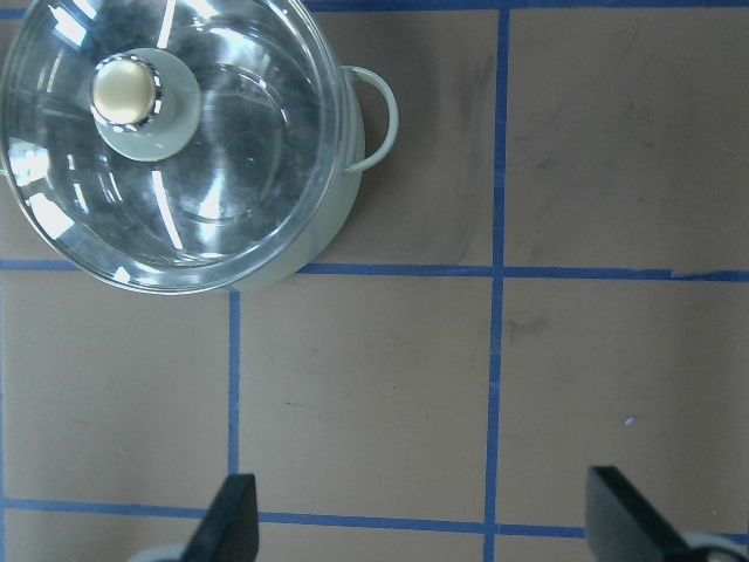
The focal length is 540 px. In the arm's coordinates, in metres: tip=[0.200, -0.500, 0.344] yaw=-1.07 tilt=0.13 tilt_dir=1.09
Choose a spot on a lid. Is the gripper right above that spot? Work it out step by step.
Lid: pixel (172, 137)
Spot straight below the gripper: (419, 350)
Offset right in the image ≈ -0.150 m
Offset up in the image ≈ 0.153 m
Image right, in the arm's axes = (cos(yaw), sin(yaw)) = (cos(-1.07), sin(-1.07)) = (0.480, -0.877)
Image up, in the arm's axes = (-sin(yaw), cos(yaw)) = (0.877, 0.480)
Move = offset right × image right + offset up × image up = -0.150 × (0.480, -0.877) + 0.153 × (0.877, 0.480) = (0.062, 0.205) m
Goal = tip + move = (0.200, -0.500) + (0.062, 0.205) = (0.262, -0.295) m
Distance to move = √(0.062² + 0.205²) = 0.214 m
Lined up (within 0.02 m)? 0.214 ≥ 0.02, so no
